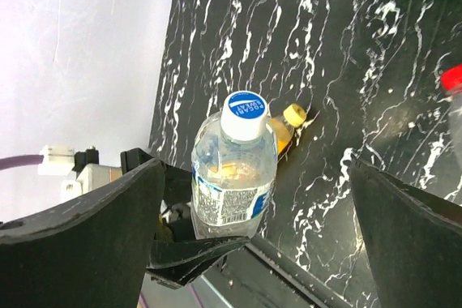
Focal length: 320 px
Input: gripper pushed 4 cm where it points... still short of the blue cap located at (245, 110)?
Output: Yes.
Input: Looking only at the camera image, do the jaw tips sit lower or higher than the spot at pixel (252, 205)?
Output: Higher.
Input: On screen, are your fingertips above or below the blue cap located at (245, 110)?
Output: Below.
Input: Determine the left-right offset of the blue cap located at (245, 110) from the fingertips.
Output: 0.9 cm left.
